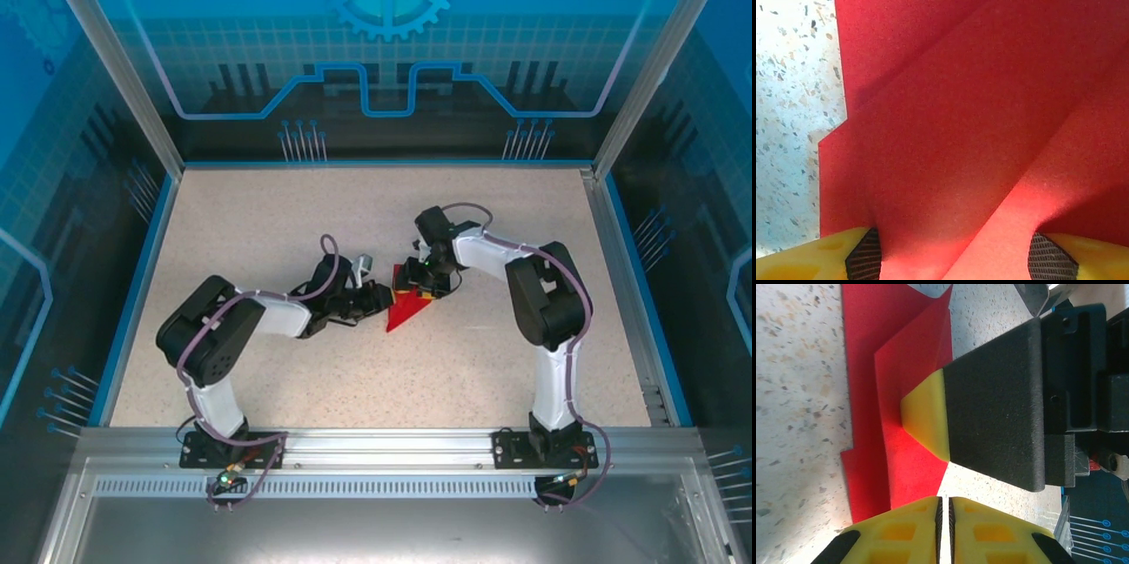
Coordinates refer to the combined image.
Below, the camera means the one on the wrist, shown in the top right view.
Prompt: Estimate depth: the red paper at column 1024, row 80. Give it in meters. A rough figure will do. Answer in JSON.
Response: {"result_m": 0.07}

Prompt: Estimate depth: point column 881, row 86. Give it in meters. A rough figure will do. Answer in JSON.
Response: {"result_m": 0.09}

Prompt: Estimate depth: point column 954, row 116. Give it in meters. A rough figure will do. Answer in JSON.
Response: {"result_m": 0.08}

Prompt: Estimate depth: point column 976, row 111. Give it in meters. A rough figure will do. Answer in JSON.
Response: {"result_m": 0.08}

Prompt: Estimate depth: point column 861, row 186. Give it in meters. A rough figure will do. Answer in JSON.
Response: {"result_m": 0.11}

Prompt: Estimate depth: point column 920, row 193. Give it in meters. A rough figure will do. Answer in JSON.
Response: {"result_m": 0.10}

